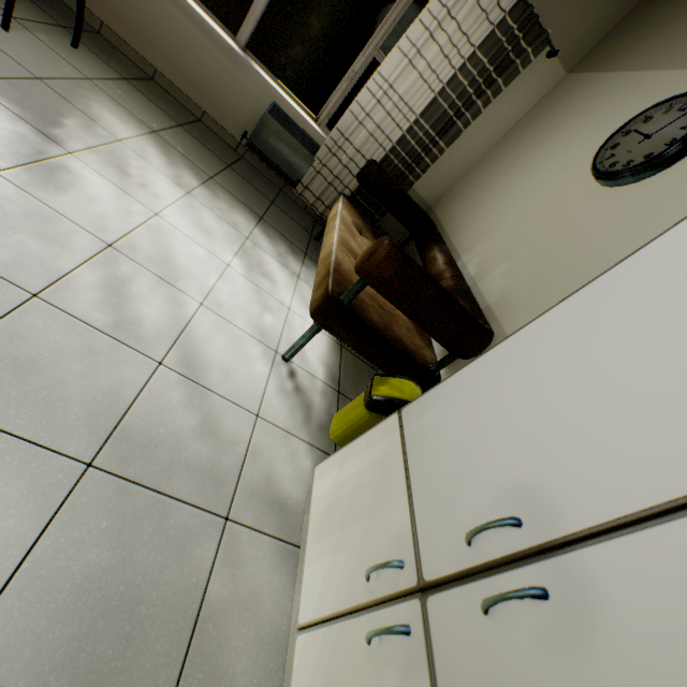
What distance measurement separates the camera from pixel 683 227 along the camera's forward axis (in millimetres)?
864

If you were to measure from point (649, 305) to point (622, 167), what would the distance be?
1610mm

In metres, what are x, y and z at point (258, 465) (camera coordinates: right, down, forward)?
(-0.38, 0.54, 1.53)

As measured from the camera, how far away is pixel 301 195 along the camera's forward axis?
12.4 feet

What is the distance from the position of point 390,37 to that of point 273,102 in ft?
4.07

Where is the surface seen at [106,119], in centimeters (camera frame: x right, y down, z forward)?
(-163, -154, 236)

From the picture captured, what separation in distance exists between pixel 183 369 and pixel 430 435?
1.12 metres

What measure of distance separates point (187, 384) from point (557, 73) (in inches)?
163

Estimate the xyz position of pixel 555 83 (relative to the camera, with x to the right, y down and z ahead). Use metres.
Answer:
(2.00, -2.45, 3.23)

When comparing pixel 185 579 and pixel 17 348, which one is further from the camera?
pixel 17 348

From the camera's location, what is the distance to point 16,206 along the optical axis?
4.87 ft

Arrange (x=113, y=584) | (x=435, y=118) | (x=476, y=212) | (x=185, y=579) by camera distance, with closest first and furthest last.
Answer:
(x=113, y=584) → (x=185, y=579) → (x=476, y=212) → (x=435, y=118)

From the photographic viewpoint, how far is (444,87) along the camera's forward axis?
3160 mm

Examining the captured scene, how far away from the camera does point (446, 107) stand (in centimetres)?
322

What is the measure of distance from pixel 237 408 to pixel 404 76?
3300 mm

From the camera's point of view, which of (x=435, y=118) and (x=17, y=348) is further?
(x=435, y=118)

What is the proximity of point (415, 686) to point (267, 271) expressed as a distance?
2376 mm

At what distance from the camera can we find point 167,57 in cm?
321

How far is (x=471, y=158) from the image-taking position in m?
3.63

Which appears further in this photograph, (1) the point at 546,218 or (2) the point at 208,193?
(2) the point at 208,193

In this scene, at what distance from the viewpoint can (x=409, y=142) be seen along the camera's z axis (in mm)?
3426

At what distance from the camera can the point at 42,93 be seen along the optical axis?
206cm

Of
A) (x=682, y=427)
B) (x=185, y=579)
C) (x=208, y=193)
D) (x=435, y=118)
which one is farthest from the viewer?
(x=435, y=118)
